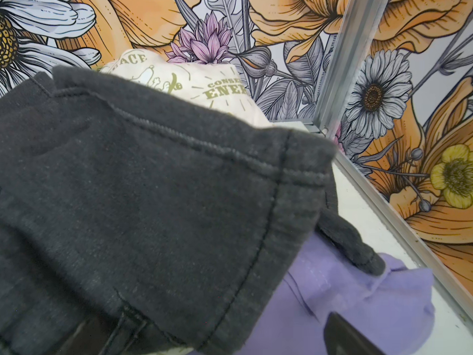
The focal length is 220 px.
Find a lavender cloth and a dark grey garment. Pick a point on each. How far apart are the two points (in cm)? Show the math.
Lavender cloth: at (384, 304), depth ≈ 15.7 cm
Dark grey garment: at (125, 197), depth ≈ 10.5 cm
Difference across the image ≈ 17.5 cm
Depth difference = 15.7 - 10.5 = 5.2 cm
Total distance = √(difference across the image² + depth difference²) = √(17.5² + 5.2²) = 18.3 cm
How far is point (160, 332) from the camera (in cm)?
11.3
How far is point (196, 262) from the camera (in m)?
0.106
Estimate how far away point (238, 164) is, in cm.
7.1
